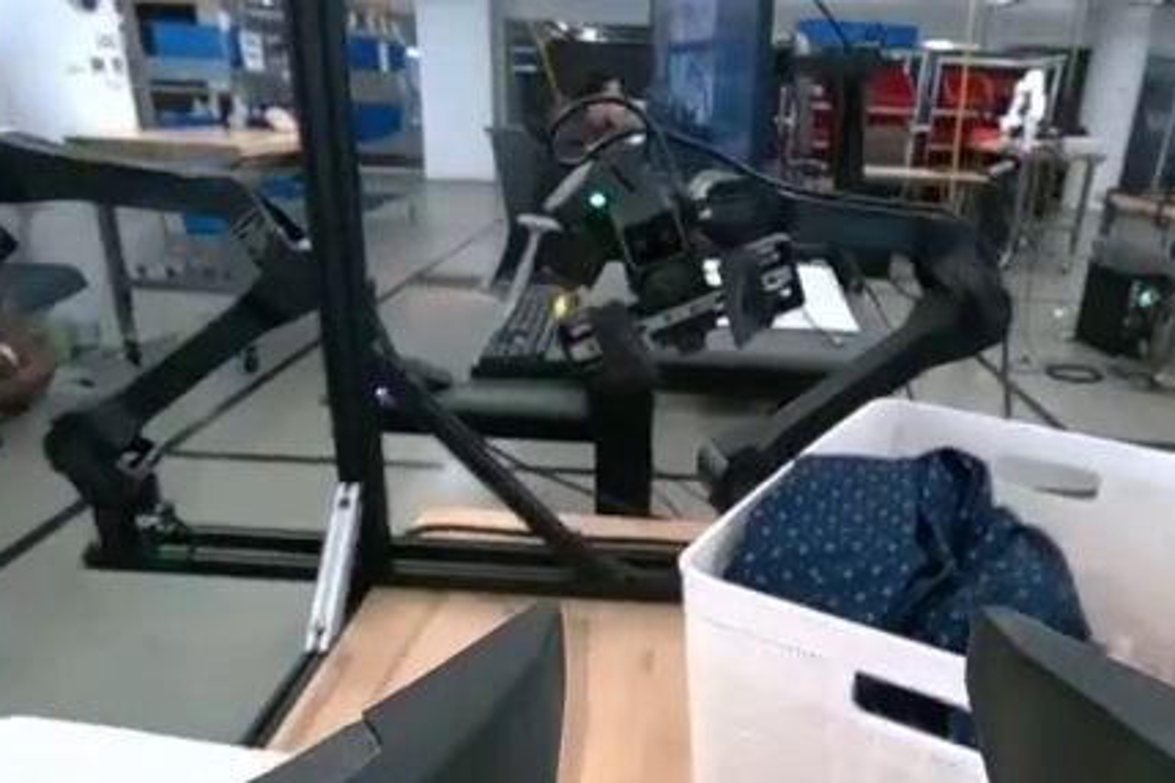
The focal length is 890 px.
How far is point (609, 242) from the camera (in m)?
0.637
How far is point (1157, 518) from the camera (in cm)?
67.5
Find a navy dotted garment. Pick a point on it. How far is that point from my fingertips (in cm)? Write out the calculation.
Where the fingertips would meet: pixel (763, 647), depth ≈ 10.9 cm
Navy dotted garment: pixel (883, 546), depth ≈ 49.7 cm
Forward = object depth - fingertip depth = 49.7 - 10.9 = 38.8 cm
Right of the fingertips ≈ 10.5 cm
Down from the fingertips ≈ 0.9 cm
Total distance = √(forward² + right² + down²) = √(38.8² + 10.5² + 0.9²) = 40.2 cm
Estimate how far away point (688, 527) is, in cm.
97.9
